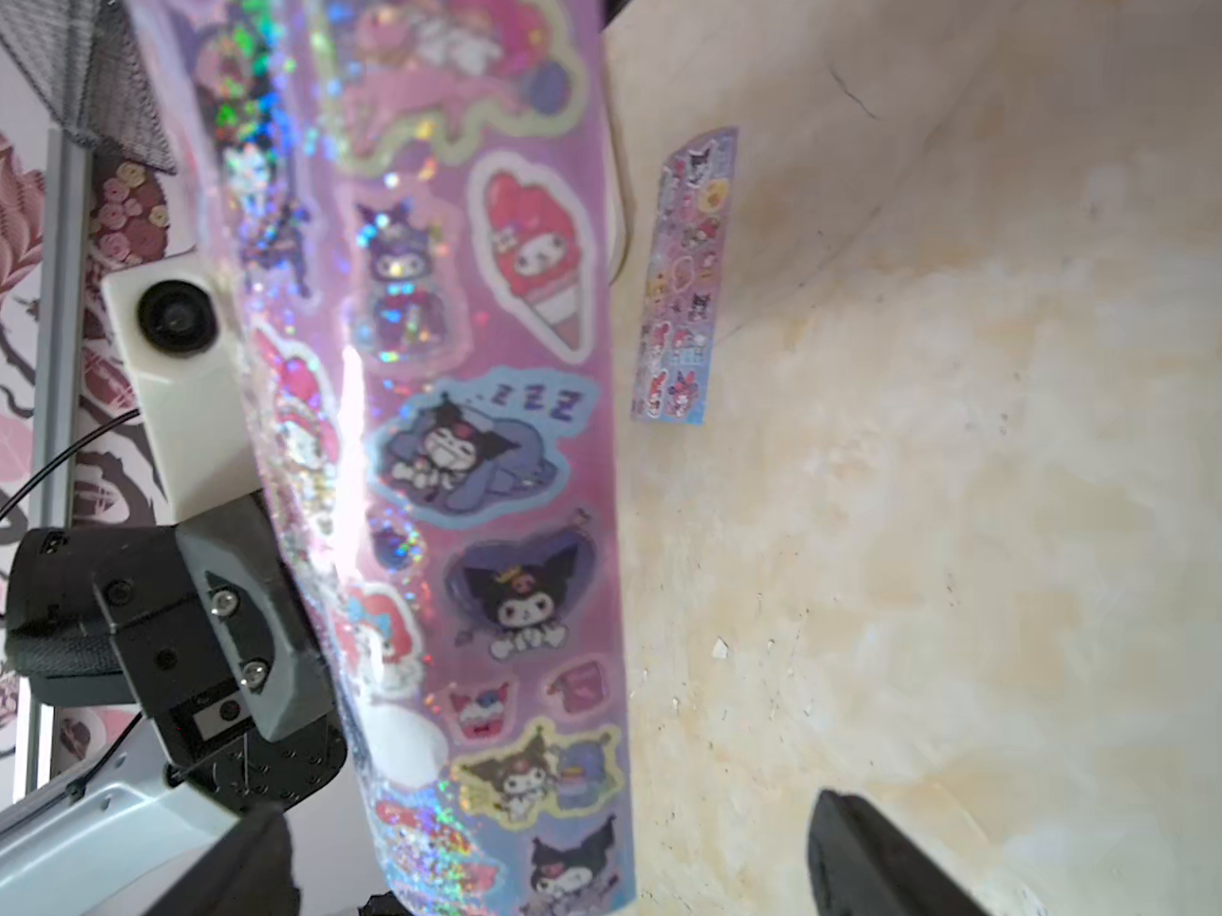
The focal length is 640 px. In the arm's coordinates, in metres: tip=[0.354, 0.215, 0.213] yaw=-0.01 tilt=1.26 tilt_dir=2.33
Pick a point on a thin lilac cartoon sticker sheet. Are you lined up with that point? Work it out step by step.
Thin lilac cartoon sticker sheet: pixel (372, 63)
Going straight down, the gripper lands at: (1214, 767)
Offset right in the image ≈ 0.037 m, ignoring height (the point only appears left of the landing spot because of the viewpoint)
Offset up in the image ≈ 0.080 m
Image right, in the arm's axes = (cos(yaw), sin(yaw)) = (cos(-0.01), sin(-0.01)) = (1.000, -0.010)
Image up, in the arm's axes = (-sin(yaw), cos(yaw)) = (0.010, 1.000)
Move = offset right × image right + offset up × image up = 0.037 × (1.000, -0.010) + 0.080 × (0.010, 1.000) = (0.038, 0.080) m
Target = tip + move = (0.354, 0.215) + (0.038, 0.080) = (0.392, 0.295) m
Length of the move = √(0.038² + 0.080²) = 0.089 m
Lined up (within 0.02 m)? 0.089 ≥ 0.02, so no
